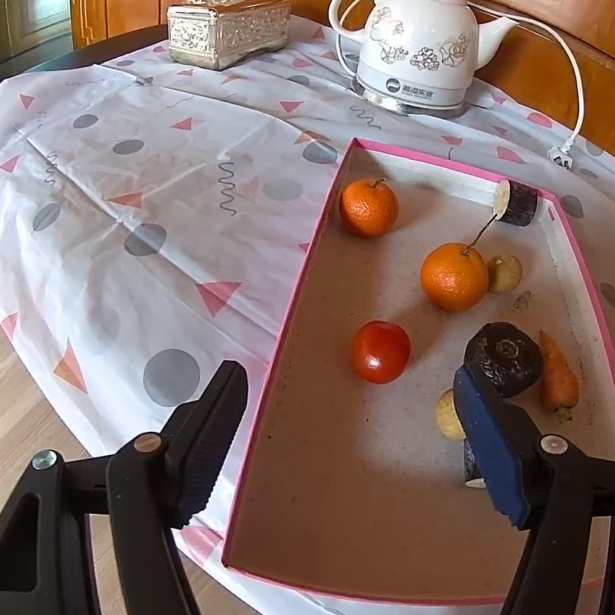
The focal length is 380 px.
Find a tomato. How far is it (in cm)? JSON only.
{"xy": [381, 344], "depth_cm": 17.2}
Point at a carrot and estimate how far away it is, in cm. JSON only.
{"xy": [559, 383], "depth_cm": 17.7}
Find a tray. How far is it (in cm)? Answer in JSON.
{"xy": [353, 503], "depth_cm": 13.9}
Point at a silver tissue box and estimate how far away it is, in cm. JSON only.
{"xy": [220, 27], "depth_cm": 41.5}
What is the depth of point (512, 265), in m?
0.228
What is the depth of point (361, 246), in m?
0.248
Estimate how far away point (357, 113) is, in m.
0.387
